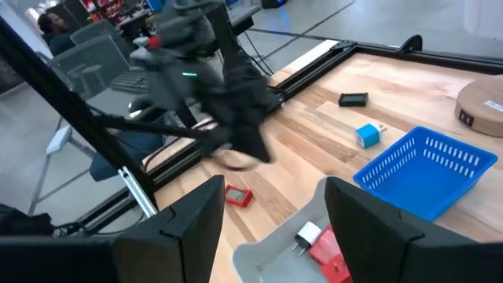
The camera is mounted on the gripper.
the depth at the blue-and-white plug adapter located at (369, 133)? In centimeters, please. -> 49.0 centimeters
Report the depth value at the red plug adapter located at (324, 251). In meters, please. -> 0.369 meters
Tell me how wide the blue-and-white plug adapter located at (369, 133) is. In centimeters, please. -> 4.0 centimeters
